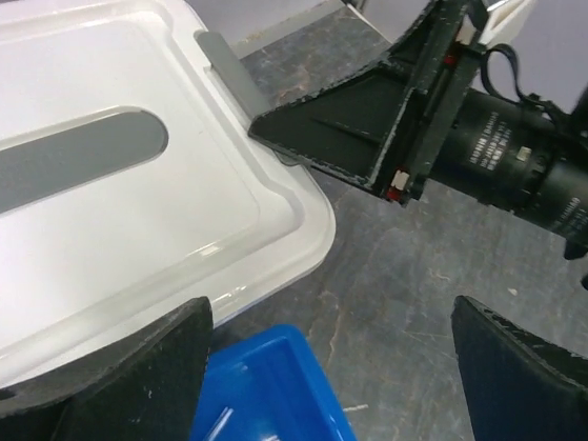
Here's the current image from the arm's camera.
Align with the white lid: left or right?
That's left.
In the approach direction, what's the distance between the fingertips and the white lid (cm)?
Looks like 4.3 centimetres.
